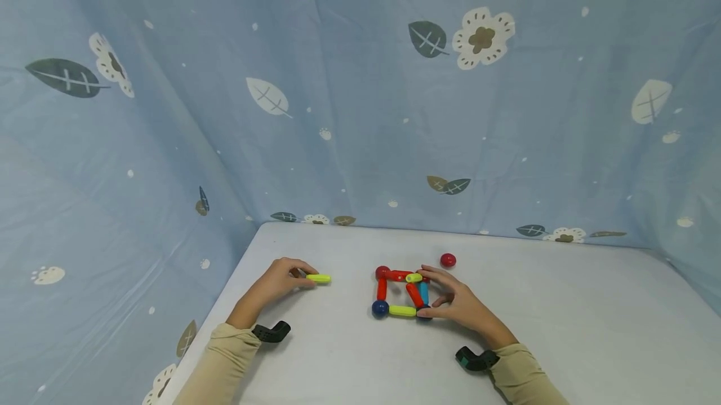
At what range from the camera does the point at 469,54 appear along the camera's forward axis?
37.4 centimetres

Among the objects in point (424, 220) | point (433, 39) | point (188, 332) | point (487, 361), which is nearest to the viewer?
point (433, 39)

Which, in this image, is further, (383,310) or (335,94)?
(383,310)

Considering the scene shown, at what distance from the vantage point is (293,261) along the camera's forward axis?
21.03 inches

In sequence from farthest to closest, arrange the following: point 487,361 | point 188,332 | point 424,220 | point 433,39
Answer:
point 424,220, point 188,332, point 487,361, point 433,39

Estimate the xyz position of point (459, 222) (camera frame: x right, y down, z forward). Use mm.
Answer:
(235, 55, 635)

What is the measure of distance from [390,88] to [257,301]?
0.45 metres

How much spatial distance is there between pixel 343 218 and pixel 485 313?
387 mm

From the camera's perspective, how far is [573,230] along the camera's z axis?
2.054ft

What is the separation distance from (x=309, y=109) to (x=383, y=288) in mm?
410

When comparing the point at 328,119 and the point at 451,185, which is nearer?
the point at 328,119

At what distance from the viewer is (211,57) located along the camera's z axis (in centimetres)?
42.4

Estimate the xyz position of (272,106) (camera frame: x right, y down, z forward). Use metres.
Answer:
(-0.164, -0.192, 0.472)

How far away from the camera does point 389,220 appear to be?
0.66m

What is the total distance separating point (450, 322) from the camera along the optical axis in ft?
1.65

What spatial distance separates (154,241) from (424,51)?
507mm

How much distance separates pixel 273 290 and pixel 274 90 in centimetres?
39.2

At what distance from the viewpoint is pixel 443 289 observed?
0.55 metres

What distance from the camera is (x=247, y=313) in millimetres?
433

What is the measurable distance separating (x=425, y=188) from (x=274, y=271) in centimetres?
35.5

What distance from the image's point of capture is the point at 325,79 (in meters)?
0.42

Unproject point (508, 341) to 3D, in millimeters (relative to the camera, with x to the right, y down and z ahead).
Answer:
(234, 249, 420)

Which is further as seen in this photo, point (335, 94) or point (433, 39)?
point (335, 94)
